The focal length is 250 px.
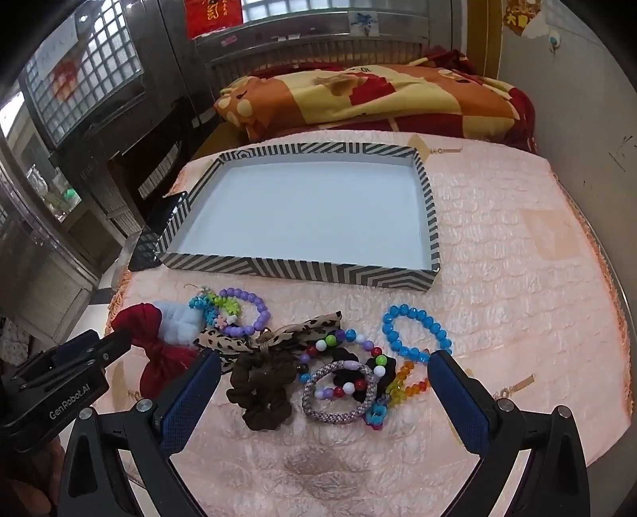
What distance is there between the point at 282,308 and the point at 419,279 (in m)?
0.133

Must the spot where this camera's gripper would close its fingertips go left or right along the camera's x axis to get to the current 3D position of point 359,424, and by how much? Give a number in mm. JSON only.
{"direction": "right", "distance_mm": 30}

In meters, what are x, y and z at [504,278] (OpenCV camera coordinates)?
(0.209, -0.004, 0.224)

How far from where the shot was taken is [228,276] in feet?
0.866

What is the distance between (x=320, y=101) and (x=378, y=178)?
18.0 cm

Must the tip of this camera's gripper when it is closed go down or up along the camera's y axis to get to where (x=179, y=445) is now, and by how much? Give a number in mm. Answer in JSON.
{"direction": "down", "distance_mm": 18}

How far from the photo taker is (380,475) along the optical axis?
0.149 meters

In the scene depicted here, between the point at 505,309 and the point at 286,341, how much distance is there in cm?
22.6

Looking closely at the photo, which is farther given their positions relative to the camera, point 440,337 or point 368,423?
point 440,337

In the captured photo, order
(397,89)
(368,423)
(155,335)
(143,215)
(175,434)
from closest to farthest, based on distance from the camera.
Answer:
(175,434), (368,423), (155,335), (397,89), (143,215)

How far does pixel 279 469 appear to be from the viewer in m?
0.159

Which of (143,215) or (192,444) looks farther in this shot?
(143,215)

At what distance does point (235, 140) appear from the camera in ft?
1.575

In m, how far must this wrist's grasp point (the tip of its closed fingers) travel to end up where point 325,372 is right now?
0.061

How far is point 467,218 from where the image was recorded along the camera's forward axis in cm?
27.3

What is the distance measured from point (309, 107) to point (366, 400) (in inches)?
16.84

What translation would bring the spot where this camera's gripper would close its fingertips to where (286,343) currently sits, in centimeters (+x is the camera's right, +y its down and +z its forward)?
(-3.0, 1.5, 7.2)

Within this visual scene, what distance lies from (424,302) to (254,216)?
0.763ft

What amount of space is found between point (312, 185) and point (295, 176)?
3.9cm

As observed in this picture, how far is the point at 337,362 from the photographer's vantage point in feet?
0.594

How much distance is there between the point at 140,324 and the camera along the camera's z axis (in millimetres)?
186

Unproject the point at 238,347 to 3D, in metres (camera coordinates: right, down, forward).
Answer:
(-0.071, 0.057, 0.199)

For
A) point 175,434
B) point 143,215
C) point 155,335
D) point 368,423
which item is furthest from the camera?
point 143,215

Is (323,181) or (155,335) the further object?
(323,181)

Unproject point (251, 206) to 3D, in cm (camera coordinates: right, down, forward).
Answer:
(-9.8, -10.6, 32.2)

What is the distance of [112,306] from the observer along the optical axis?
0.869ft

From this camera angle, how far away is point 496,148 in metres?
0.326
